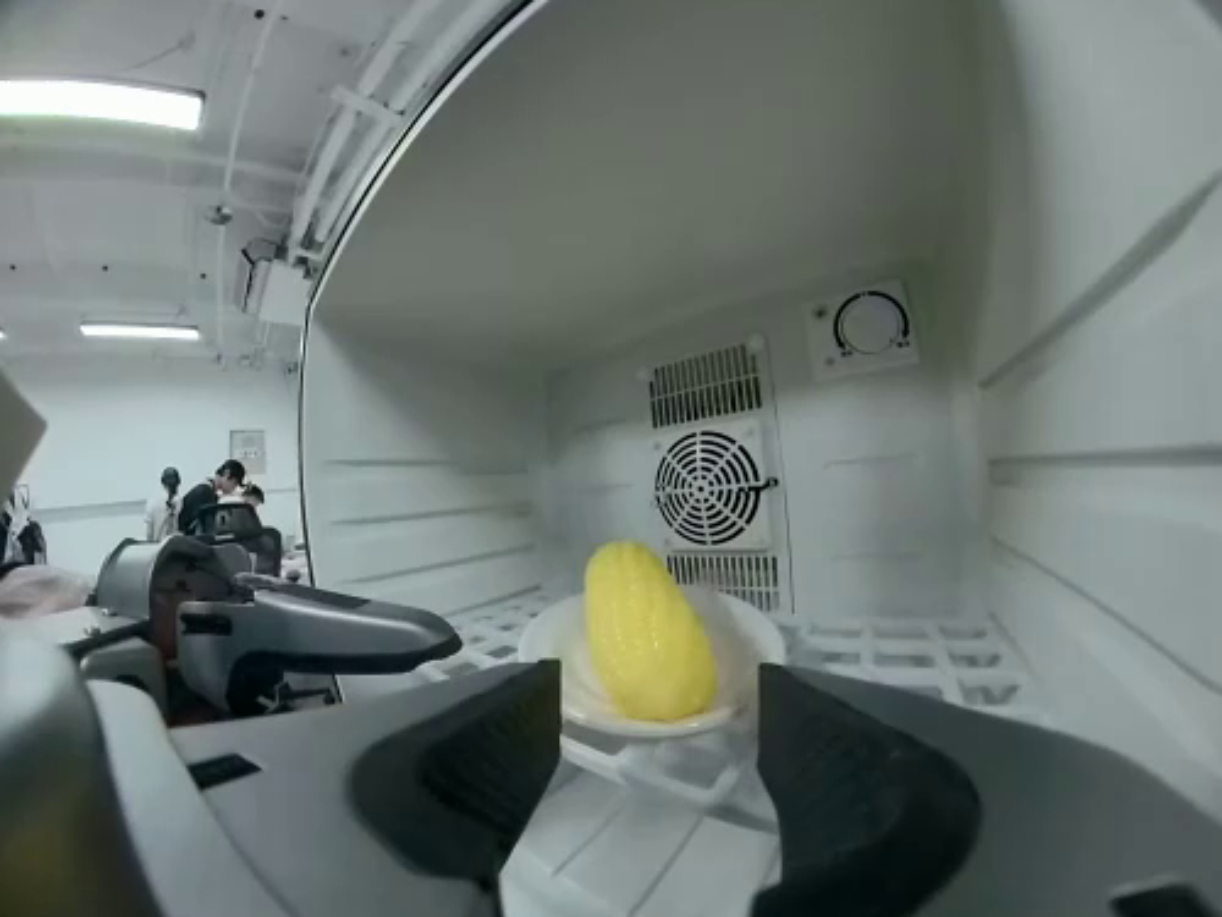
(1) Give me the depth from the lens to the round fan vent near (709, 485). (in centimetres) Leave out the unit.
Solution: 25.7
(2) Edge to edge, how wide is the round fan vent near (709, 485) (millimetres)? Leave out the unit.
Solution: 80
